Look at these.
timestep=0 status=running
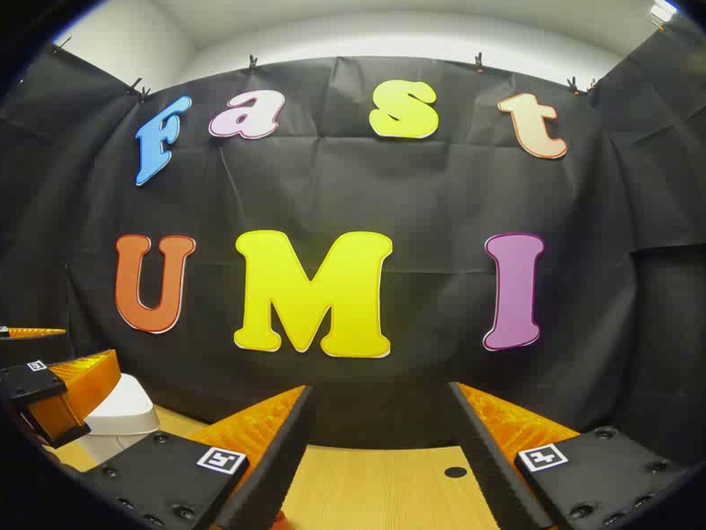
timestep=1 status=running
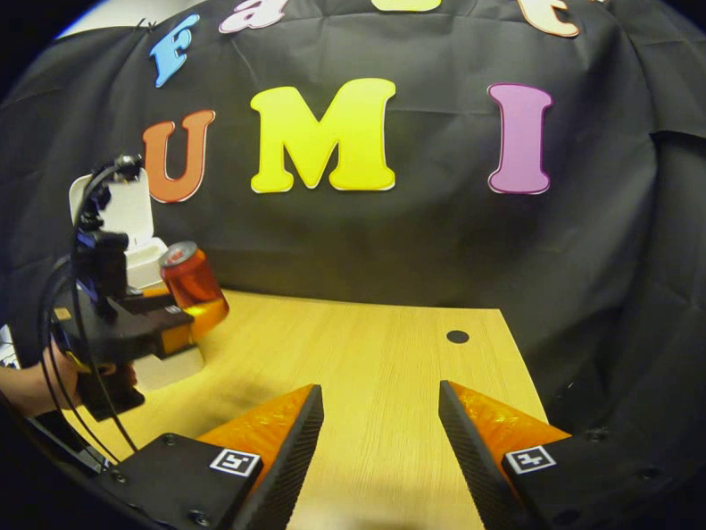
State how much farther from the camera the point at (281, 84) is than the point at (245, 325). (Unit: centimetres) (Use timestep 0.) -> The point at (281, 84) is 13.5 cm farther back.
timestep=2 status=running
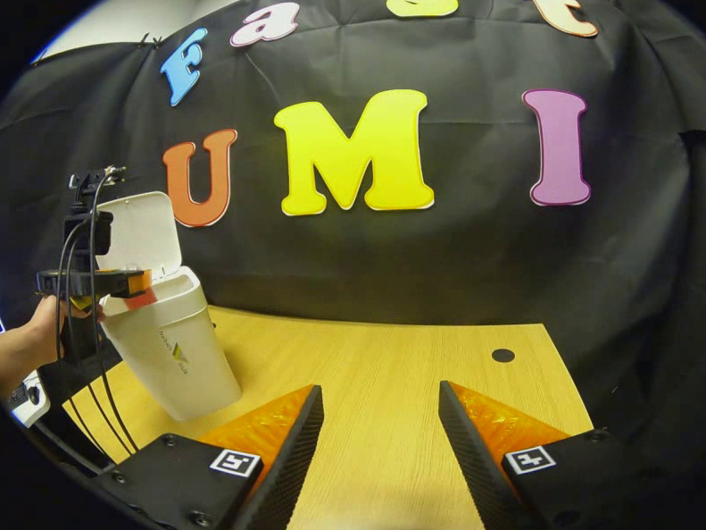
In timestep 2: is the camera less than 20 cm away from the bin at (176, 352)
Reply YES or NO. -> NO.
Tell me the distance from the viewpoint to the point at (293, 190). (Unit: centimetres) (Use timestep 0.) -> Looks like 63.6 cm.
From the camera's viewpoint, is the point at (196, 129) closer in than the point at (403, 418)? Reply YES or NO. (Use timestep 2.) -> NO.
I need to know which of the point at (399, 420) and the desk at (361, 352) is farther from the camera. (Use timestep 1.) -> It would be the desk at (361, 352).
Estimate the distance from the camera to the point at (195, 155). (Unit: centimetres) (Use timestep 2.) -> Estimated at 66.0 cm.
